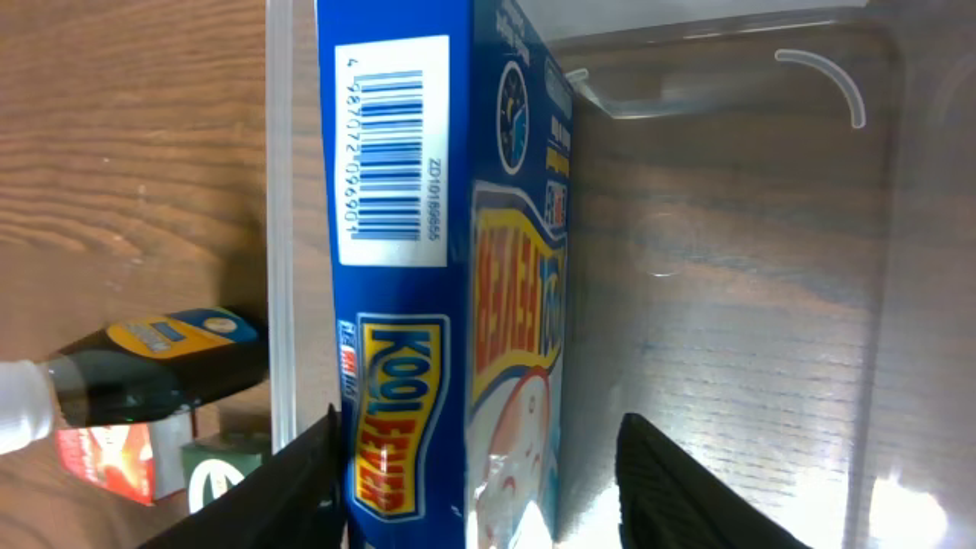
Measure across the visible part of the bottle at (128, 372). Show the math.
True size ≈ 4.2 cm
Edge pixels: (118, 323), (139, 422)
Apparent size = √((139 − 118)² + (422 − 323)²) = 101 px
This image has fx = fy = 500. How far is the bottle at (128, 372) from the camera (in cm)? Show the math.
Depth = focal length × true size ÷ apparent size = 500 × 4.2 ÷ 101 = 20.8 cm
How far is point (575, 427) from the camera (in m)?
0.180
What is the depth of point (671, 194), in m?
0.157
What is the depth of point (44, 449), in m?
0.371
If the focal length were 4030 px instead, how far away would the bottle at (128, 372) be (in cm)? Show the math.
Depth = focal length × true size ÷ apparent size = 4030 × 4.2 ÷ 101 = 167.6 cm
